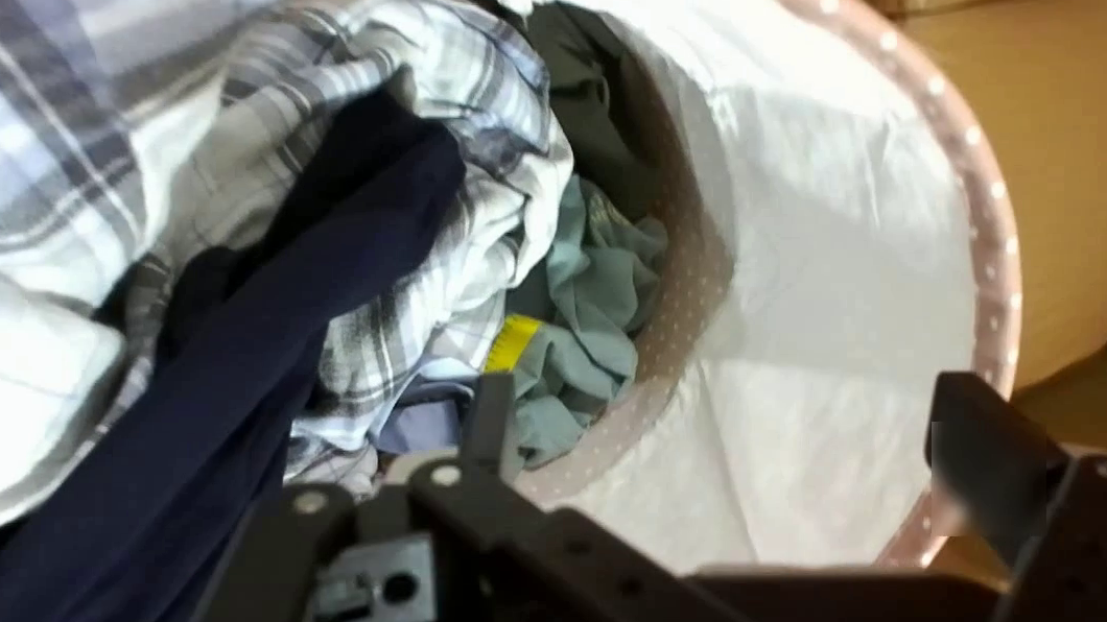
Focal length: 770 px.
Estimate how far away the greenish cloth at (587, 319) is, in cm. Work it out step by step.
Actual size ≈ 17.2 cm
Edge pixels: (552, 460), (616, 209)
Size in the image = sqrt((616 - 552)^2 + (460 - 209)^2) = 259 px
Distance = focal length * actual size / size in the image = 770 * 17.2 / 259 = 51.1 cm
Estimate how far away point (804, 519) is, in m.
0.400
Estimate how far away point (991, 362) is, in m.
0.322
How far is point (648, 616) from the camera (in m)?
0.080
